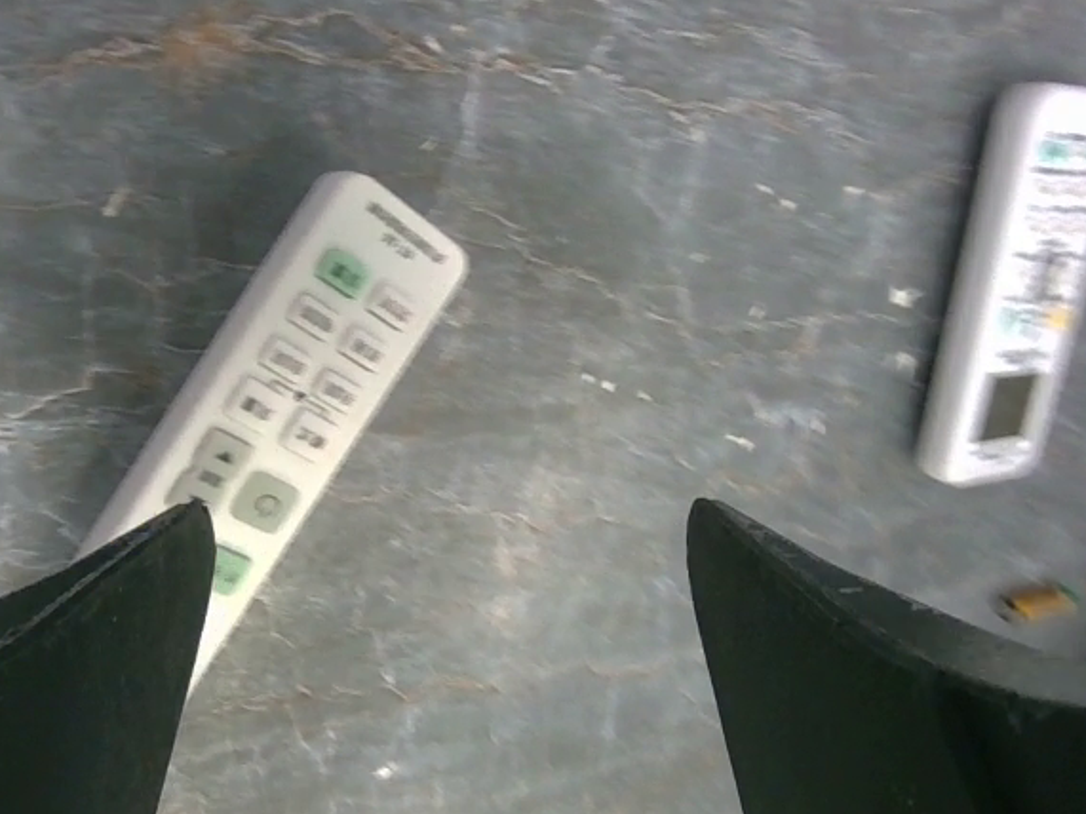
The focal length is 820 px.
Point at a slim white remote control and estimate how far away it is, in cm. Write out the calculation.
Position in the image: (1058, 132)
Opposite edges: (978, 482), (1070, 86)
Size in pixels = √((1070 - 978)² + (482 - 86)²) = 407 px
Actual size ≈ 13.1 cm
Distance from the camera = focal length × actual size / size in pixels = 820 × 13.1 / 407 = 26.4 cm
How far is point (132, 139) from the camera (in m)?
0.17
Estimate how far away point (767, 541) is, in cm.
12.0
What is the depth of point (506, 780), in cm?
26.7
